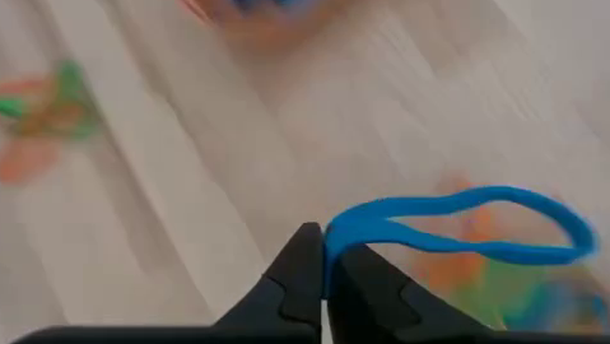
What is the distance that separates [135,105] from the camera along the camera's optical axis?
266 millimetres

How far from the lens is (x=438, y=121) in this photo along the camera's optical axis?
0.232 meters

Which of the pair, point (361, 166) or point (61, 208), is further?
point (61, 208)

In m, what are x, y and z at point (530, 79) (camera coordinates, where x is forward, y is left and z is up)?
(0.225, -0.121, 0.050)

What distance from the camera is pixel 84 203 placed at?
268 millimetres

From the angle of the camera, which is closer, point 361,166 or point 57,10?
point 361,166

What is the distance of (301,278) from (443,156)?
6.99 inches

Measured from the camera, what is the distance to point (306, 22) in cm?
24.8

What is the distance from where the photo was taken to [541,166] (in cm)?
22.2

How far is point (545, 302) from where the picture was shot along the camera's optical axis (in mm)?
216

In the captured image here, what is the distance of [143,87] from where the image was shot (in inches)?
10.46

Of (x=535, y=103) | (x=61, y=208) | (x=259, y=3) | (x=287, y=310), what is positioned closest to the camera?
(x=287, y=310)

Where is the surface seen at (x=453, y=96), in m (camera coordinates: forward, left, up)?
(0.232, -0.082, 0.042)

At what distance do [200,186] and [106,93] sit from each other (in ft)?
0.306

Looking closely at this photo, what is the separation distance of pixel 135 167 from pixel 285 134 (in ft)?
0.333

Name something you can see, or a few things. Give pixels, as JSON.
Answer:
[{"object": "blue rubber band", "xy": [453, 224]}]

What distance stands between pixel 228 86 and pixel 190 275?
12.0 cm

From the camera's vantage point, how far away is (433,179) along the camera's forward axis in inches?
9.09
